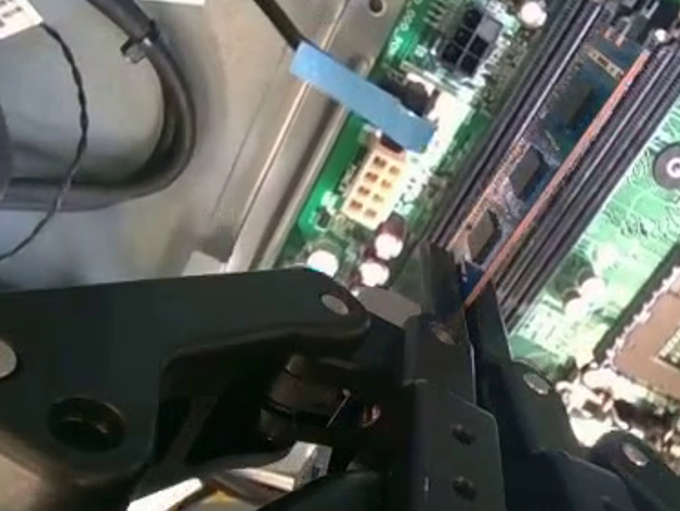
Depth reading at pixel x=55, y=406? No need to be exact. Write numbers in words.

Seven centimetres.

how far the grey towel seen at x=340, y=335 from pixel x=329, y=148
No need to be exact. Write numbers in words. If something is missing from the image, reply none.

none

